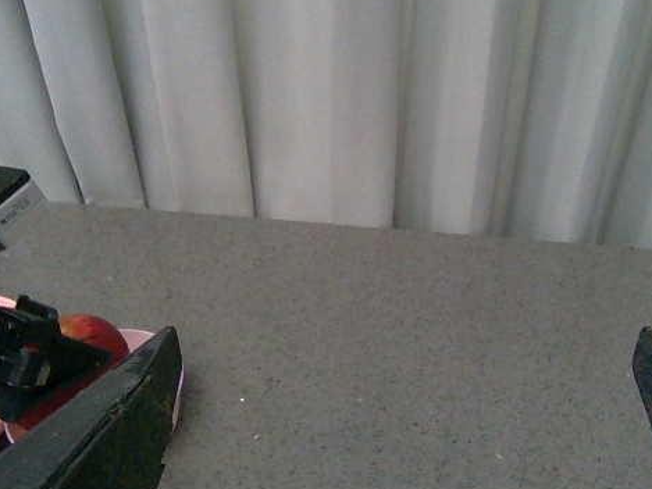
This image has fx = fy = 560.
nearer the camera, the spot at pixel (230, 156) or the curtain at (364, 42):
the curtain at (364, 42)
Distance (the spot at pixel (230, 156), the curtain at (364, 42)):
20.8 centimetres
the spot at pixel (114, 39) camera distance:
61.4 centimetres
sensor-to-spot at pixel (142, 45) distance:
60.4 centimetres
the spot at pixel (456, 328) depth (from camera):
52.1 centimetres
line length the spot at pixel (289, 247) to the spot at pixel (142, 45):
27.6 centimetres
